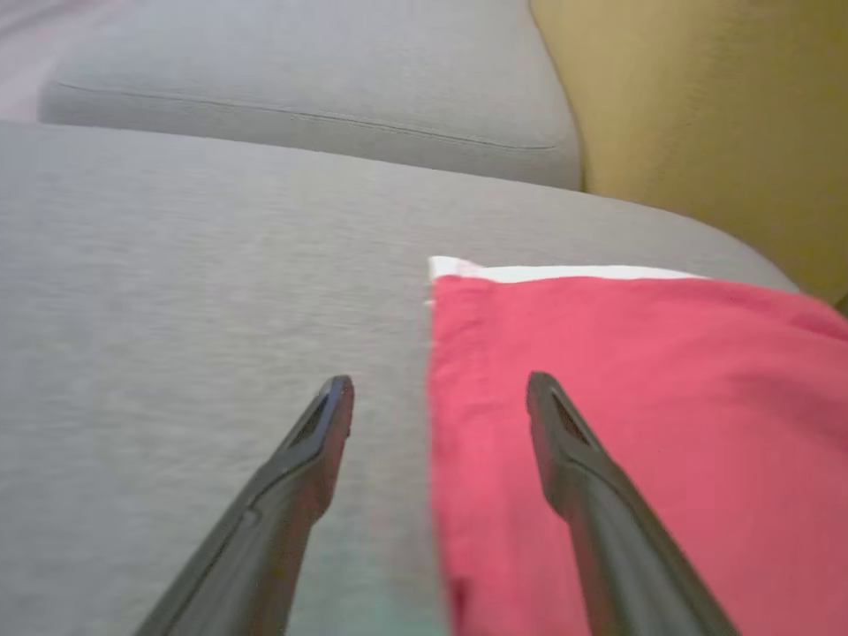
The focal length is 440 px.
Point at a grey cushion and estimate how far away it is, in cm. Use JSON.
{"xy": [410, 82], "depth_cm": 42.9}
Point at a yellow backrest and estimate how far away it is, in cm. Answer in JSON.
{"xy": [787, 117], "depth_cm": 32.3}
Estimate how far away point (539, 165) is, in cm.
42.6
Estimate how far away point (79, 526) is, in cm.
11.3
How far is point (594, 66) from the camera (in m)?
0.48
